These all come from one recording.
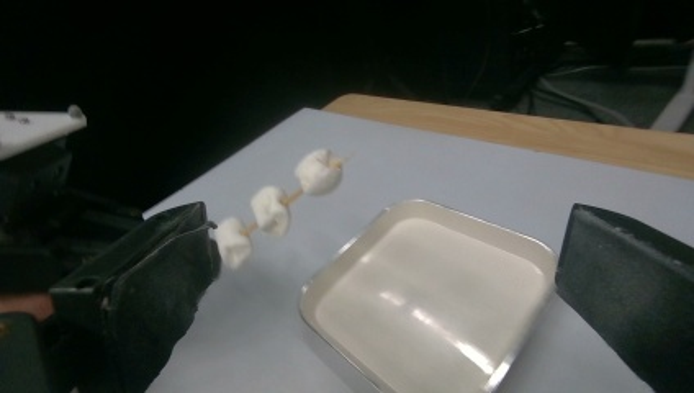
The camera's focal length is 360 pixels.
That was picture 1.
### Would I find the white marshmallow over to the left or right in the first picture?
left

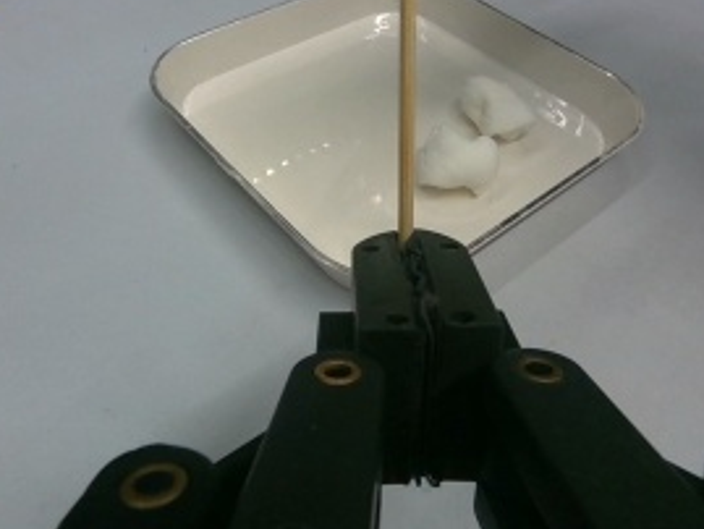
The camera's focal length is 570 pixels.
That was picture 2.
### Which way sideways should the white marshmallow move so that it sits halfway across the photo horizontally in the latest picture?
left

